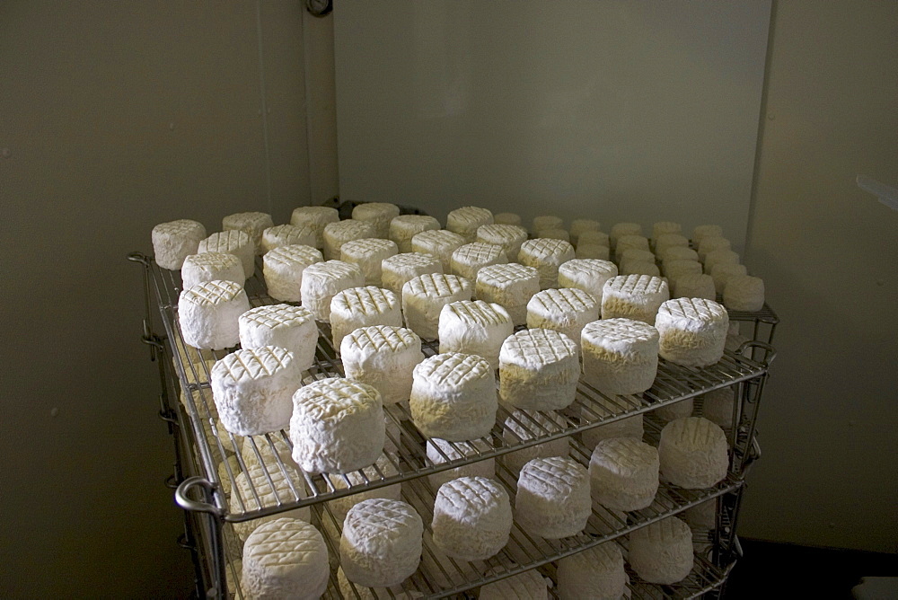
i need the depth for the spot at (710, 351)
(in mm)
About 960 millimetres.
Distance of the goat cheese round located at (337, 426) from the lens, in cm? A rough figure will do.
Close to 77 centimetres.
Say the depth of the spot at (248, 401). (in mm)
817 millimetres.
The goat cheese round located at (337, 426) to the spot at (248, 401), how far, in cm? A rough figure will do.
9 centimetres
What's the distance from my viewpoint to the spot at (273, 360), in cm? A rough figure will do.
It's about 84 centimetres away.
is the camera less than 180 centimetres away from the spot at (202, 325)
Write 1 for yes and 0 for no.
1
